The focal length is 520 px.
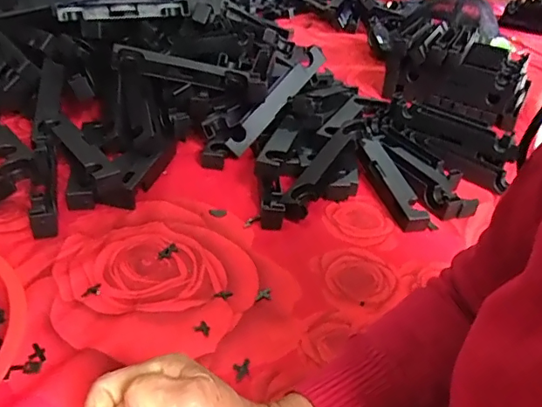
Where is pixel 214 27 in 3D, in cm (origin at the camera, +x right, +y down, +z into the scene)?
(-9.3, -28.9, 85.0)

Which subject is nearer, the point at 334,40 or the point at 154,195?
the point at 154,195

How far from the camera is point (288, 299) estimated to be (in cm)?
50.8

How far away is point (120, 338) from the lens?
0.42m

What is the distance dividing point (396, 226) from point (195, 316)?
294 millimetres

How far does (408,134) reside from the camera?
2.674 feet

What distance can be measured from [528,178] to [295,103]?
1.609 ft

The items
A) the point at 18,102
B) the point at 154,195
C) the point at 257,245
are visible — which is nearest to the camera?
the point at 257,245

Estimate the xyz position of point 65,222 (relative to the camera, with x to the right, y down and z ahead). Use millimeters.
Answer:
(-226, 21, 569)

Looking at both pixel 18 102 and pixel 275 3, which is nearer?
pixel 18 102

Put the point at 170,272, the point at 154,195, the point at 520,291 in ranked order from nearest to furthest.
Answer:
the point at 520,291, the point at 170,272, the point at 154,195

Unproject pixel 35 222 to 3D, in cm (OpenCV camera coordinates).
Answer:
(-24.1, 1.9, 52.8)

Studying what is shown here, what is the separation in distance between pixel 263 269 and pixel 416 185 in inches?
9.99

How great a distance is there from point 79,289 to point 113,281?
0.03 metres

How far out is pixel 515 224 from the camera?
0.30 metres

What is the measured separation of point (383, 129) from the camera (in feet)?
2.74

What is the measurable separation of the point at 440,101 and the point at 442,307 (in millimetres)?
702

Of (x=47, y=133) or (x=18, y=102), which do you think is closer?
(x=47, y=133)

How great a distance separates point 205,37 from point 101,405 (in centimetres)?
66.5

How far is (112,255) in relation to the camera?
517mm

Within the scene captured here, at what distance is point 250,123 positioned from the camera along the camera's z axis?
0.72 metres

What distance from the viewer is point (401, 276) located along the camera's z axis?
55.8 centimetres

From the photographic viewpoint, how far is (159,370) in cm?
29.1
